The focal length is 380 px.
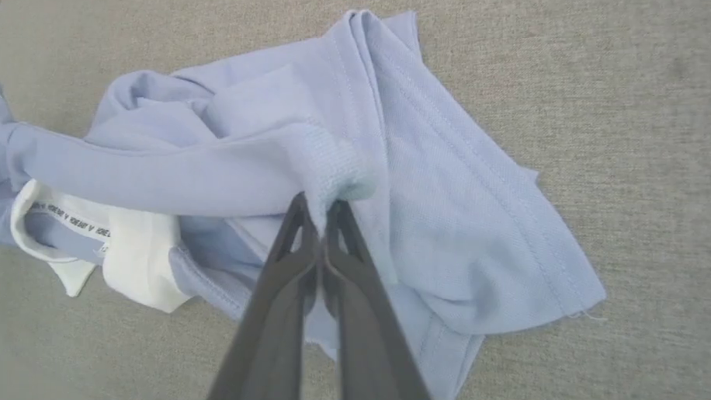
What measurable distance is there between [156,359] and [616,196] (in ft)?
0.864

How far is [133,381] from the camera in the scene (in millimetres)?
244

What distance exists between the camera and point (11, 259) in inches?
12.00

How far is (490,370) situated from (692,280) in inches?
3.21

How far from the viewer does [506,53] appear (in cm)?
19.1

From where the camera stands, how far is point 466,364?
173 millimetres

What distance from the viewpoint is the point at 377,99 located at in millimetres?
189

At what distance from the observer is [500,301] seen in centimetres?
17.2

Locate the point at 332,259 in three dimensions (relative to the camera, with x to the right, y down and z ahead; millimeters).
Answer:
(-5, 13, 82)

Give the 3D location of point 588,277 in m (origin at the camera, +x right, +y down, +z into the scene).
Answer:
(0.092, 0.030, 0.165)

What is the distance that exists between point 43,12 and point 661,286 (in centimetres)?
60.8

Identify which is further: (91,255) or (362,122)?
(91,255)

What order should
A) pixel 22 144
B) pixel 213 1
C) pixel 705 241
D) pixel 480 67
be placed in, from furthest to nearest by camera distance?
pixel 213 1 > pixel 22 144 > pixel 480 67 > pixel 705 241

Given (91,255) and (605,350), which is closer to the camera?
(605,350)

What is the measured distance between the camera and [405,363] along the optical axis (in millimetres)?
63

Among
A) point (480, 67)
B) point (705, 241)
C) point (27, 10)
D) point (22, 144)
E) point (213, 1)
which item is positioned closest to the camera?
point (705, 241)

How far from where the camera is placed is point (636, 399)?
0.155 metres

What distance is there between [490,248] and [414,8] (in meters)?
0.136

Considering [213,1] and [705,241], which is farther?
[213,1]

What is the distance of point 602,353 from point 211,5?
31.5cm

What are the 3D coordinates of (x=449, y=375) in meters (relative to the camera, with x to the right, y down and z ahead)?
(0.039, 0.074, 0.175)

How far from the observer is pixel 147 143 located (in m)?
0.196

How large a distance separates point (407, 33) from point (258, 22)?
112 millimetres
